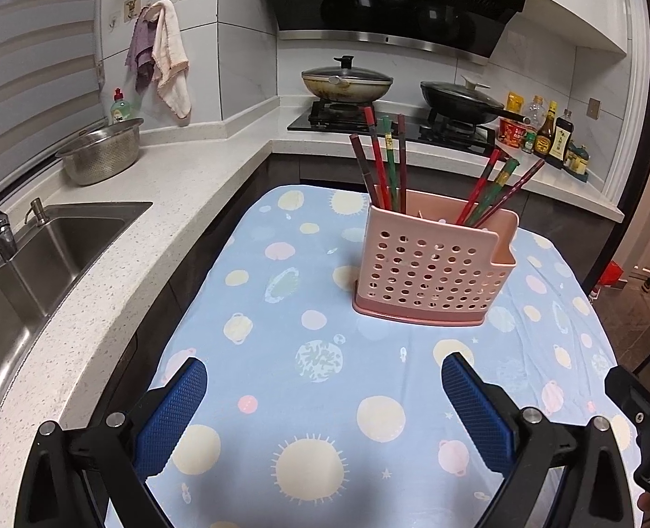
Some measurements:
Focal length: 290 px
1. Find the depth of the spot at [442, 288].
The camera is 31.1 centimeters from the spot at [442, 288].
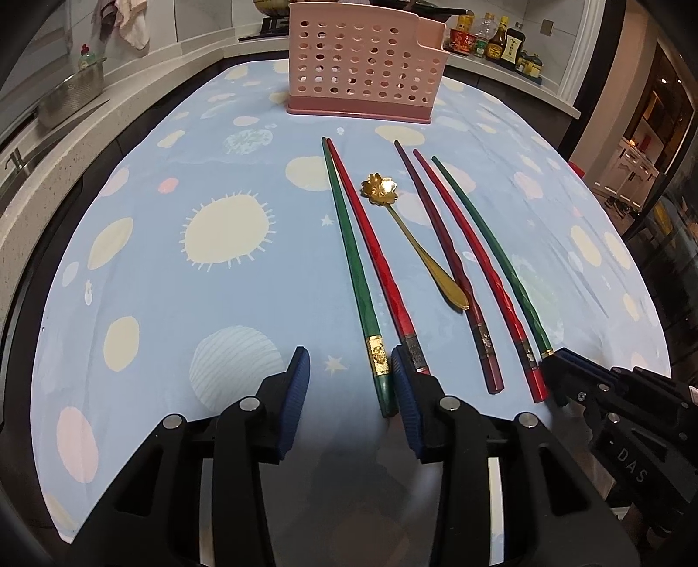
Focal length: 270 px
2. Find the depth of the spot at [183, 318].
The camera is 12.8 centimeters from the spot at [183, 318].
